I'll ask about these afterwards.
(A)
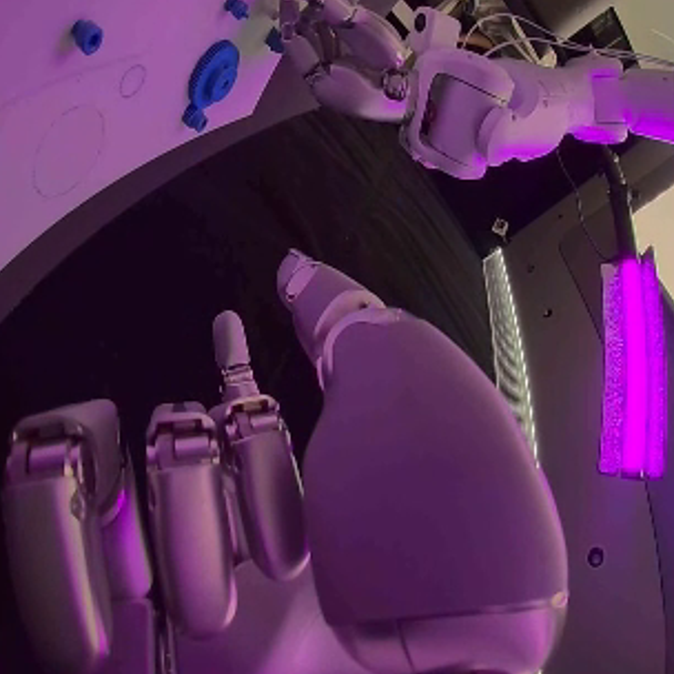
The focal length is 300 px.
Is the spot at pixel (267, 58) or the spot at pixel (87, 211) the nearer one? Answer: the spot at pixel (87, 211)
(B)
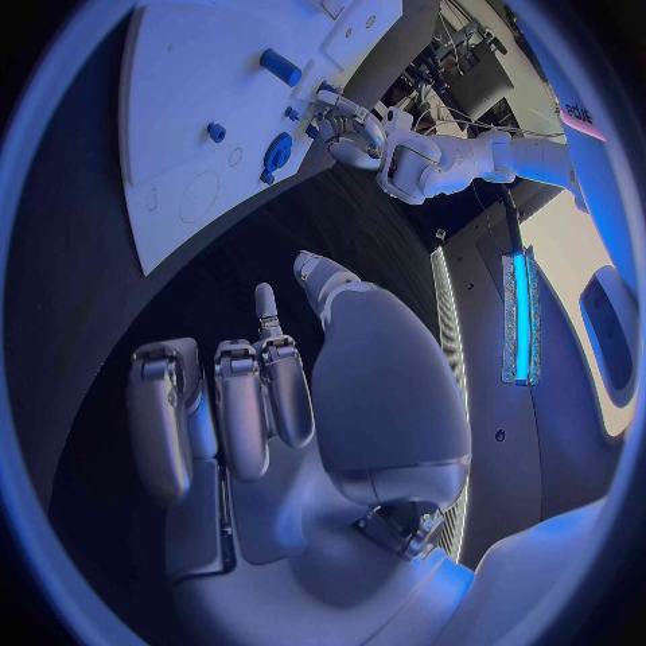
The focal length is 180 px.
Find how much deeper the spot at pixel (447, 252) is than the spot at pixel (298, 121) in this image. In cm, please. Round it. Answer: 195 cm
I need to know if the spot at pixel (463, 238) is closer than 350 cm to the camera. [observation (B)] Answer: yep
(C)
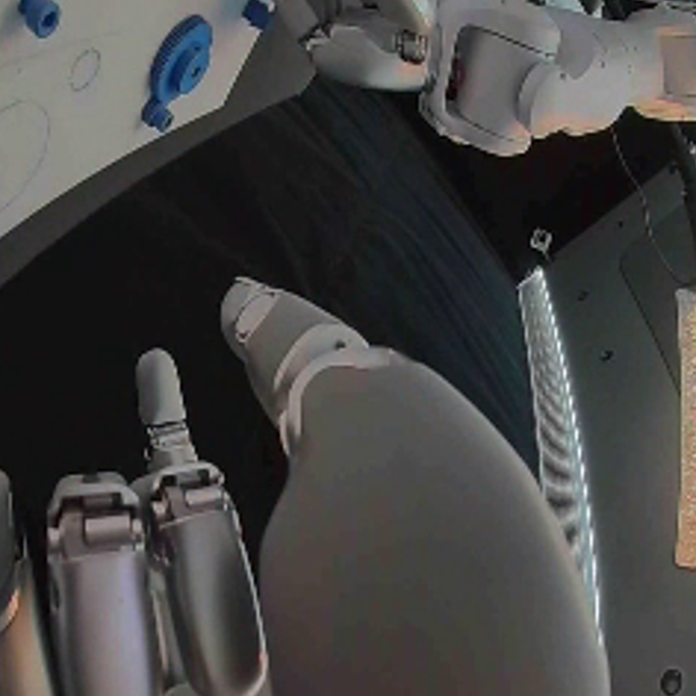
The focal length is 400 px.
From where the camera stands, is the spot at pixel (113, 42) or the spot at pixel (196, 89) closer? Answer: the spot at pixel (113, 42)
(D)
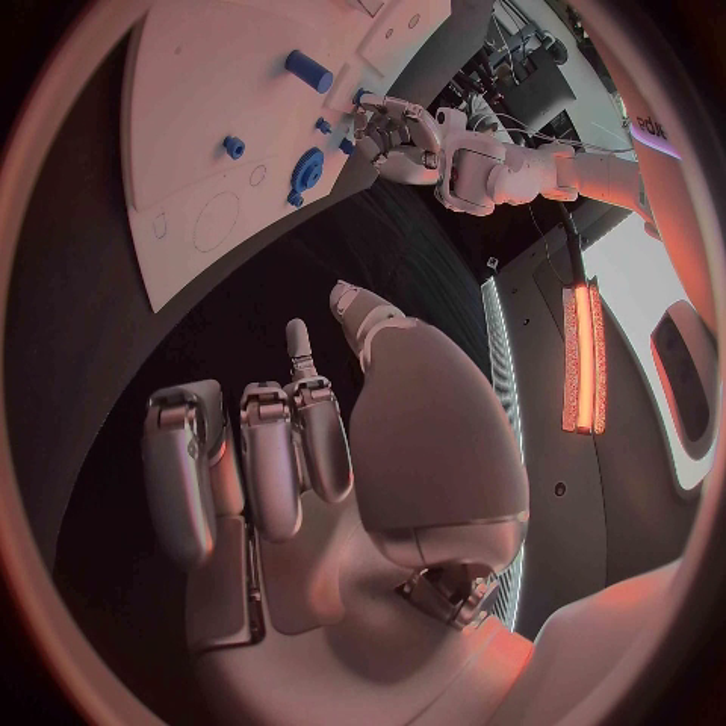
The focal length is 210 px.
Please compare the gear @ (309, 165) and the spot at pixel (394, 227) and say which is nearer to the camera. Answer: the gear @ (309, 165)
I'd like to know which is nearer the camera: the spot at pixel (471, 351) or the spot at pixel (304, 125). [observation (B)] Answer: the spot at pixel (304, 125)
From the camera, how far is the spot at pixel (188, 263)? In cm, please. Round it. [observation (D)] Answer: 17 cm
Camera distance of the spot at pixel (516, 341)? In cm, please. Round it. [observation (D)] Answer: 163 cm
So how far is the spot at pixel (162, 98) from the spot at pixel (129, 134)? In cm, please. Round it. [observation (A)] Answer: 4 cm
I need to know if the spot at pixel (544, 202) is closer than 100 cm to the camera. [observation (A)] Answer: nope
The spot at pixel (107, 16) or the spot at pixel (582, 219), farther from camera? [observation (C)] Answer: the spot at pixel (582, 219)
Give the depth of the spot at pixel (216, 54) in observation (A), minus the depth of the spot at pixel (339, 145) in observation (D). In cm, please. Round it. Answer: -6 cm
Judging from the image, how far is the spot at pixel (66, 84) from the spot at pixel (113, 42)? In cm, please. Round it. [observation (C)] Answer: 4 cm
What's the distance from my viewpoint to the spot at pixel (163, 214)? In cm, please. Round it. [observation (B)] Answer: 14 cm
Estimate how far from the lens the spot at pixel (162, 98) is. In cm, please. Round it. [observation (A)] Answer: 21 cm
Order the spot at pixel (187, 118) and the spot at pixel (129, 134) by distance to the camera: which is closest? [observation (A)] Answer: the spot at pixel (129, 134)
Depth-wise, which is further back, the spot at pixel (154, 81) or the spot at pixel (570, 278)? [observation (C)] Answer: the spot at pixel (570, 278)
